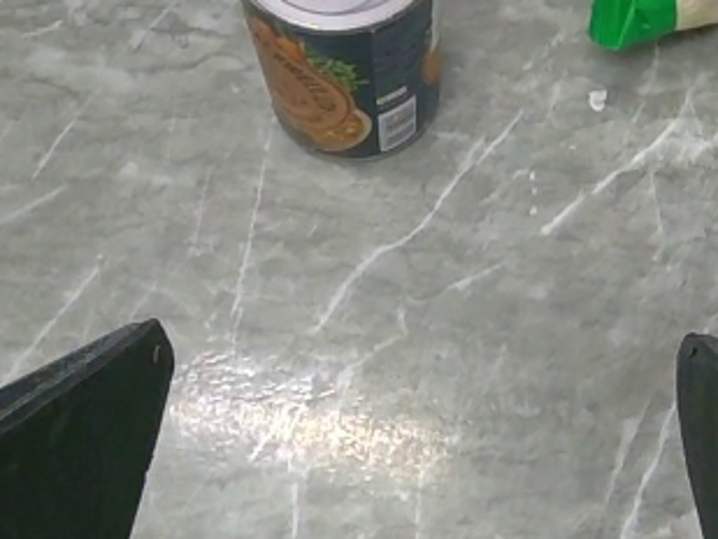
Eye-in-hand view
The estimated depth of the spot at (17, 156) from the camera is forty centimetres.
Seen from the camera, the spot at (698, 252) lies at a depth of thirty-seven centimetres.
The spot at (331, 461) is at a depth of thirty-six centimetres.
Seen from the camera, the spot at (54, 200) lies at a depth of forty centimetres.
